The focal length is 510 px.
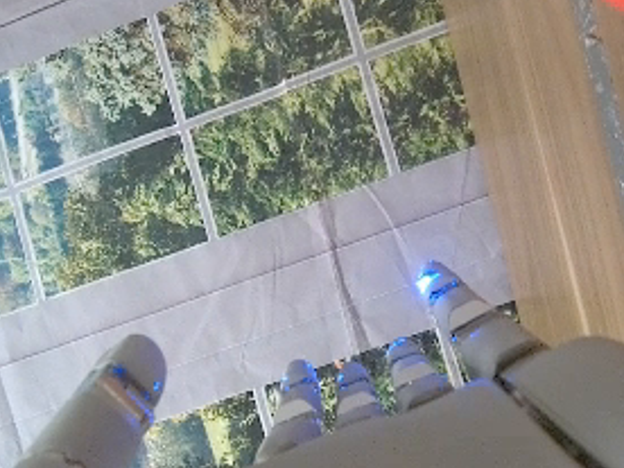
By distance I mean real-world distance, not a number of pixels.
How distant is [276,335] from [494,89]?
289 millimetres

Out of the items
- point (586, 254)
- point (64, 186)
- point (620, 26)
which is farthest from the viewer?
point (64, 186)

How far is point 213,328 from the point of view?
0.521m

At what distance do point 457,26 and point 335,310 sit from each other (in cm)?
27.0

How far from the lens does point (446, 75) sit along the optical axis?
52.0cm

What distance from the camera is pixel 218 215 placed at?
21.03 inches

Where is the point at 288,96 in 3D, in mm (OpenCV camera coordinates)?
(-23, -126, 539)

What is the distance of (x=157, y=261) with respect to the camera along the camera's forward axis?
0.537m

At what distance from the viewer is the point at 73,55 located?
0.575 meters

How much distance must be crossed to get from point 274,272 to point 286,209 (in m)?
0.061

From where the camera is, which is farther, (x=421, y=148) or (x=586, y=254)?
(x=421, y=148)

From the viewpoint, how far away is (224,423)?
0.508 meters

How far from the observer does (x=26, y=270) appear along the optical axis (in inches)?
21.81

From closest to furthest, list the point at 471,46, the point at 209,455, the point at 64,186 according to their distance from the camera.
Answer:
the point at 471,46 → the point at 209,455 → the point at 64,186

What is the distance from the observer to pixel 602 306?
0.955 feet

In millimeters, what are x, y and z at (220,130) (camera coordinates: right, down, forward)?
(-93, -96, 545)

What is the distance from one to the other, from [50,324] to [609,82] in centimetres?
53.7

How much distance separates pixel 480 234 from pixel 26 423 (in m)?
0.507

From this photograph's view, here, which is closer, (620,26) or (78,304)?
(620,26)

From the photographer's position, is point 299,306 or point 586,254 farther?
point 299,306

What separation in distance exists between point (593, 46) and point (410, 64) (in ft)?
0.955

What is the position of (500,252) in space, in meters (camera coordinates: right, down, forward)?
(0.189, 0.018, 0.497)

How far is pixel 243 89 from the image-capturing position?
54.6 centimetres
